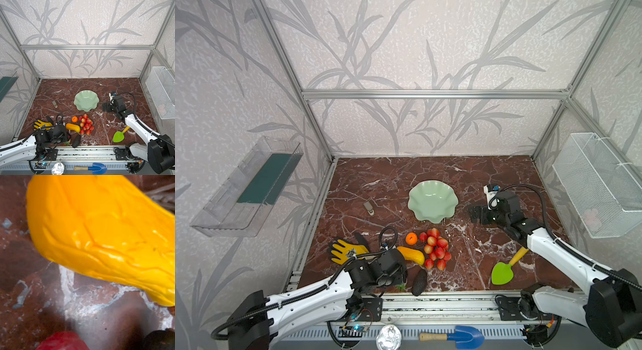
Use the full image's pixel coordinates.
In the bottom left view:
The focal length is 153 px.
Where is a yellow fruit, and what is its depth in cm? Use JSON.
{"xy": [112, 233], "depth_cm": 5.8}
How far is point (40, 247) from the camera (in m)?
0.063
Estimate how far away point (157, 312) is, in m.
0.141
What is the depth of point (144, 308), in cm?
13.4
